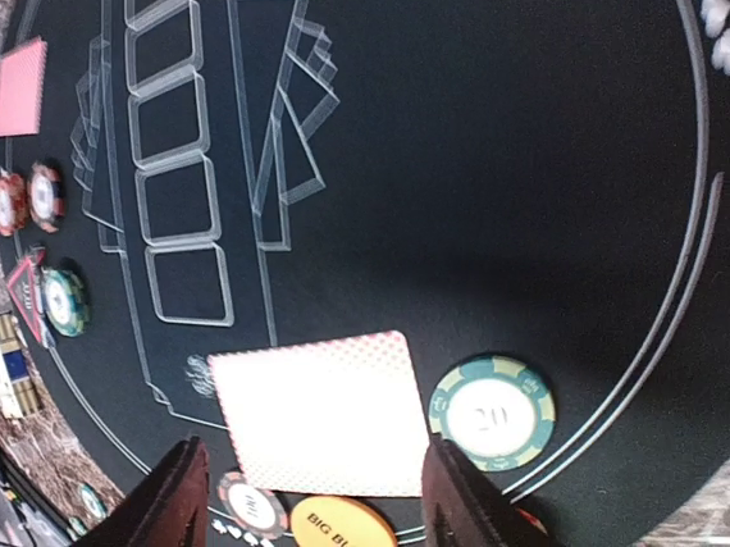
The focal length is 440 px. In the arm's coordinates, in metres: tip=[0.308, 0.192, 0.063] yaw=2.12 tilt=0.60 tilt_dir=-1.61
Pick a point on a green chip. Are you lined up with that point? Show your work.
Green chip: pixel (492, 405)
Going straight down, the gripper lands at: (392, 381)
Offset right in the image ≈ 0.033 m
Offset up in the image ≈ -0.001 m
Image right, in the arm's axes = (cos(yaw), sin(yaw)) = (cos(2.12), sin(2.12)) = (-0.522, 0.853)
Image up, in the arm's axes = (-sin(yaw), cos(yaw)) = (-0.853, -0.522)
Move = offset right × image right + offset up × image up = 0.033 × (-0.522, 0.853) + (-0.001) × (-0.853, -0.522) = (-0.016, 0.029) m
New position = tip + move = (0.308, 0.192) + (-0.016, 0.029) = (0.292, 0.221) m
Length of the move = √((-0.016)² + 0.029²) = 0.033 m
Lined up (within 0.02 m)? 0.033 ≥ 0.02, so no
